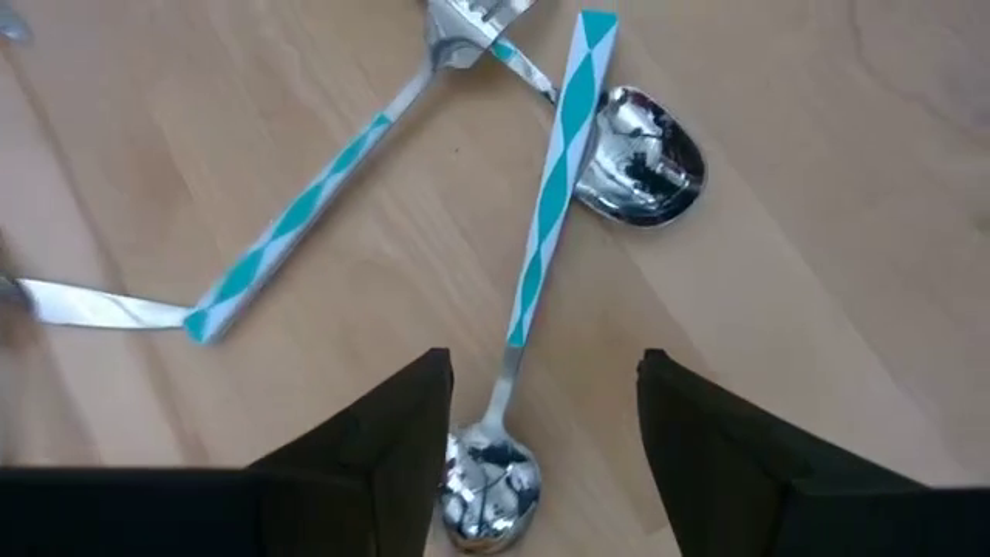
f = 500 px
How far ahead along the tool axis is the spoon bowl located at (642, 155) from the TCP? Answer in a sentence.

In the pointing direction, the distance still to close between the jaws and the spoon bowl located at (642, 155) is 3.1 inches.

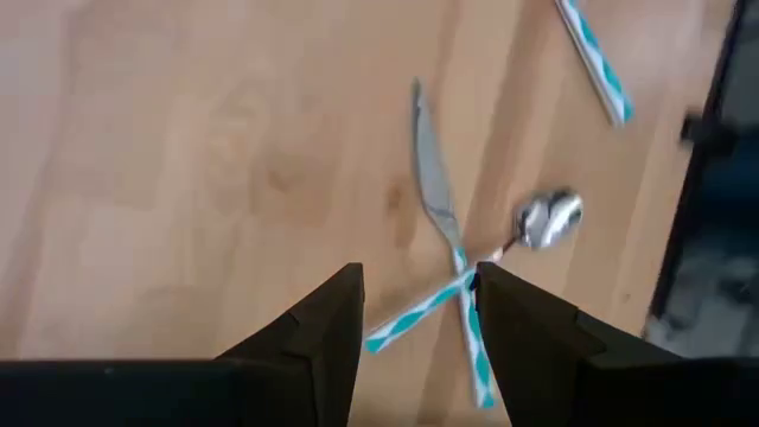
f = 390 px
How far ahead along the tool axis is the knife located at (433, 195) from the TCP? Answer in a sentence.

In the pointing direction, the distance still to close between the jaws and the knife located at (433, 195) is 5.6 inches.

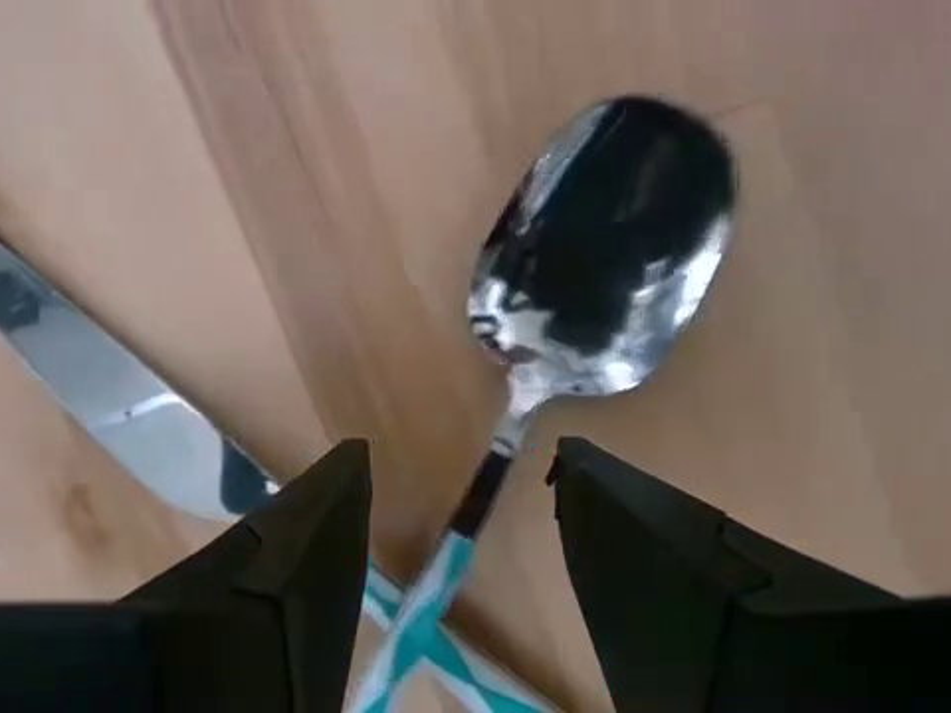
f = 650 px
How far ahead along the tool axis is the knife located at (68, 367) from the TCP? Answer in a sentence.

In the pointing direction, the distance still to close between the jaws and the knife located at (68, 367) is 0.5 inches.

